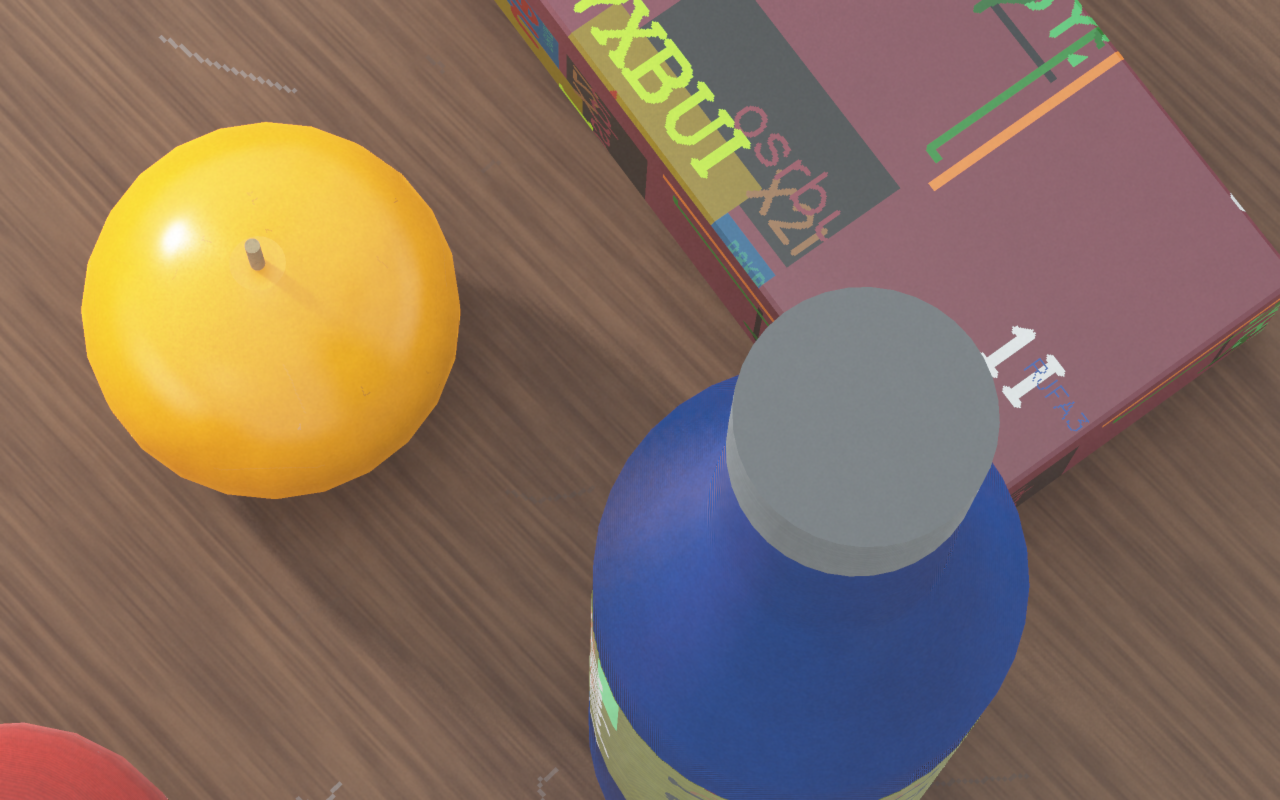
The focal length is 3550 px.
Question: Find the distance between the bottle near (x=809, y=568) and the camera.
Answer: 41 cm

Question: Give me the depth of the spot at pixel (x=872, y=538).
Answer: 39 cm

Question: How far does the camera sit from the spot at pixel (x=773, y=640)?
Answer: 45 cm

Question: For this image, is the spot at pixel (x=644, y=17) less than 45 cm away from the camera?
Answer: nope

